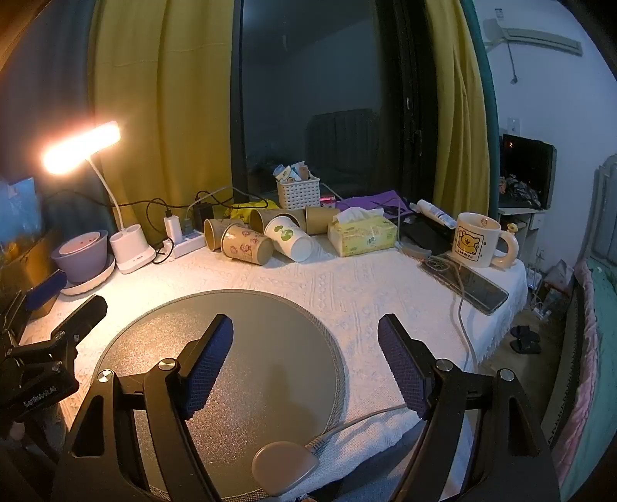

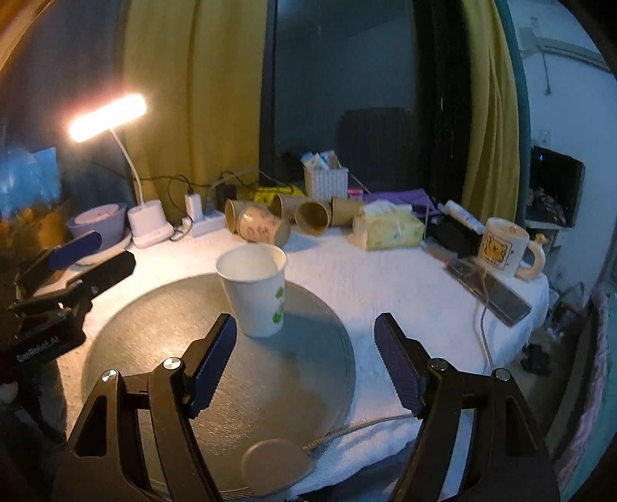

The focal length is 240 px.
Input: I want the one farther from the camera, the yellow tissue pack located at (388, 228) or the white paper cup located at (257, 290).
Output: The yellow tissue pack.
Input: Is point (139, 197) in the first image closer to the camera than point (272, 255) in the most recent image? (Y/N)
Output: N.
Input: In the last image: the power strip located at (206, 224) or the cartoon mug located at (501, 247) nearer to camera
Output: The cartoon mug.
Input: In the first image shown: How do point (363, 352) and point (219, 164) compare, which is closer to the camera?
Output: Point (363, 352).
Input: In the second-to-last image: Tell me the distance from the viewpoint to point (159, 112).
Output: 412 millimetres.
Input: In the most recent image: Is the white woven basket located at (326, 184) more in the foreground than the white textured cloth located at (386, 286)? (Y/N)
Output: N.
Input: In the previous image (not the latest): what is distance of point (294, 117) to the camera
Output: 735 millimetres.
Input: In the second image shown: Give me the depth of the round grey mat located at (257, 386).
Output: 191 millimetres.
